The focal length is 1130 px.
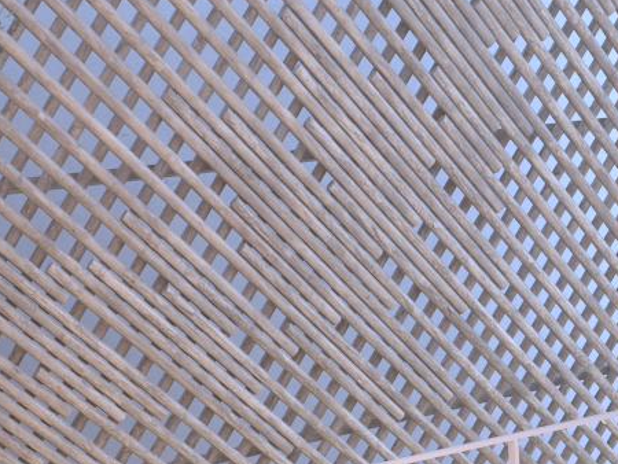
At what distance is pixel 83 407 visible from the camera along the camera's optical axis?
3.17 metres

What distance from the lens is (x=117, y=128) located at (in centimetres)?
339

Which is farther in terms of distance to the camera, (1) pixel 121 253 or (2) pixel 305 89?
(1) pixel 121 253

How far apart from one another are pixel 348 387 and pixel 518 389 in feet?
2.24

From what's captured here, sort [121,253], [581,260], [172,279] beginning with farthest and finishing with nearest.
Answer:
[121,253] > [581,260] > [172,279]

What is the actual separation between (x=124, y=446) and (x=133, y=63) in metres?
1.80

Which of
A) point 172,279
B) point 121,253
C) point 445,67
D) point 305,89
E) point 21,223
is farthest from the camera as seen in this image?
point 121,253

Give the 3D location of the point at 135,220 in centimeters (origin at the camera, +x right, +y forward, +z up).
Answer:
(-46, 331, 3)

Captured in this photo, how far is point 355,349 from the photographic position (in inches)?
144

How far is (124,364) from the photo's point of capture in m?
3.24

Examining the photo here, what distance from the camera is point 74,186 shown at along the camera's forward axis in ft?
10.6

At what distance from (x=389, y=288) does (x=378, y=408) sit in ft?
1.14

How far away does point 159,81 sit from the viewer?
474 centimetres

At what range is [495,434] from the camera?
3.94 meters

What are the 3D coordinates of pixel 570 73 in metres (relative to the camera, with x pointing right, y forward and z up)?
(0.83, 4.24, 0.45)

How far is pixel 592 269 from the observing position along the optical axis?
4180 millimetres

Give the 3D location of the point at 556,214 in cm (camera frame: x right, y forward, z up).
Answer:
(82, 419, 4)

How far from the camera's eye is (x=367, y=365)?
3.67m

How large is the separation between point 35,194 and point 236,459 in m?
0.88

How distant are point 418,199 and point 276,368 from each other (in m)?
1.28

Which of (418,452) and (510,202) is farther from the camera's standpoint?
(510,202)

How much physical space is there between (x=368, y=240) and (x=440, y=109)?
488mm
